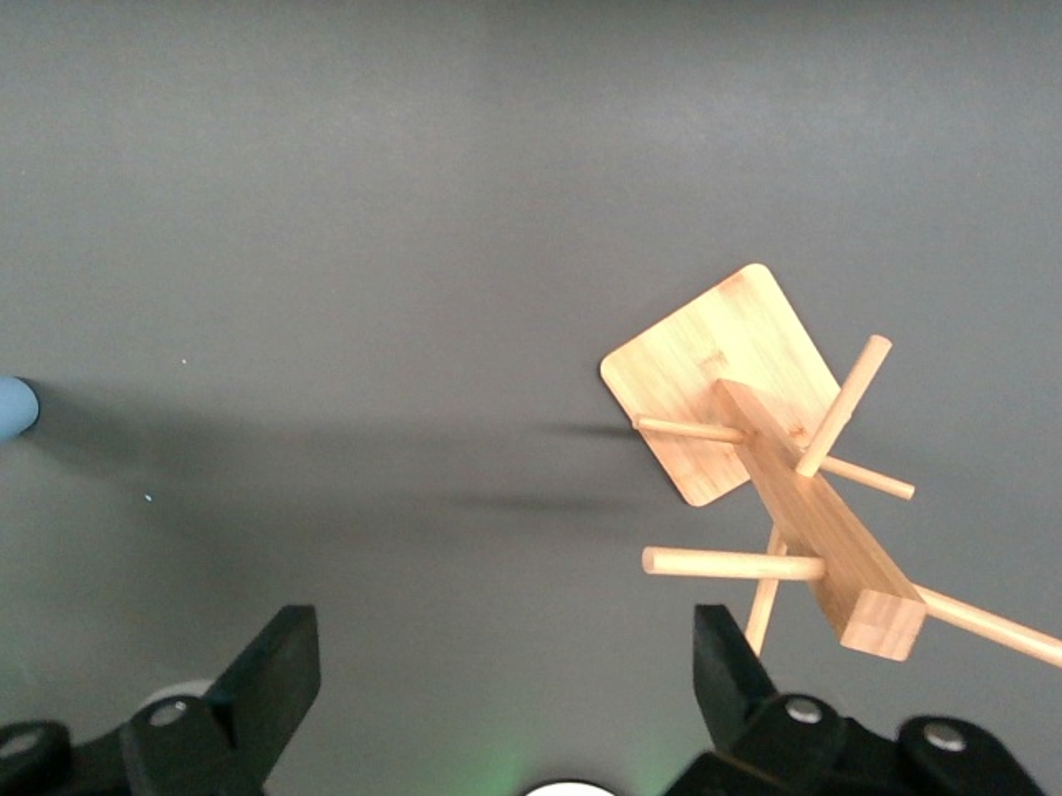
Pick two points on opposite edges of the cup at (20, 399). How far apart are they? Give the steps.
True size ≈ 5.6 cm
Opposite edges: (20, 378), (20, 436)
Size in pixels = 436 − 378 = 58 px
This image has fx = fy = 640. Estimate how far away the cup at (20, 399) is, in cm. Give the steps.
Depth = focal length × true size / size in pixels = 640 × 5.6 / 58 = 61.8 cm
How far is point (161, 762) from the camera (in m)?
0.093
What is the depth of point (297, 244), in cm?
56.4
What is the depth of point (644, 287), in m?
0.541
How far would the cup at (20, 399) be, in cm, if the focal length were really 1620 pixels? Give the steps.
Depth = focal length × true size / size in pixels = 1620 × 5.6 / 58 = 156.4 cm
